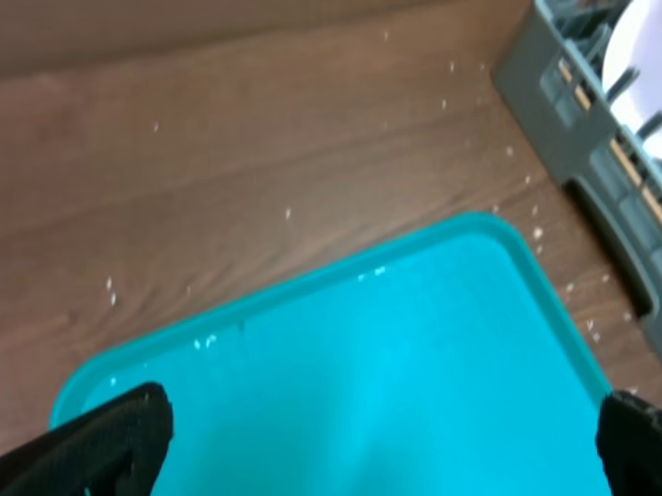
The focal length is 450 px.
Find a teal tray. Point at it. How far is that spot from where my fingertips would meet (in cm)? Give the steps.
Where the fingertips would meet: pixel (382, 407), depth ≈ 9.5 cm
Teal tray: pixel (392, 378), depth ≈ 37.8 cm
Forward = object depth - fingertip depth = 37.8 - 9.5 = 28.3 cm
Right of the fingertips ≈ 0.5 cm
Down from the fingertips ≈ 7.5 cm
Total distance = sqrt(forward^2 + right^2 + down^2) = sqrt(28.3^2 + 0.5^2 + 7.5^2) = 29.3 cm
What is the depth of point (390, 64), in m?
0.497
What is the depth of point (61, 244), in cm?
38.4
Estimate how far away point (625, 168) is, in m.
0.391
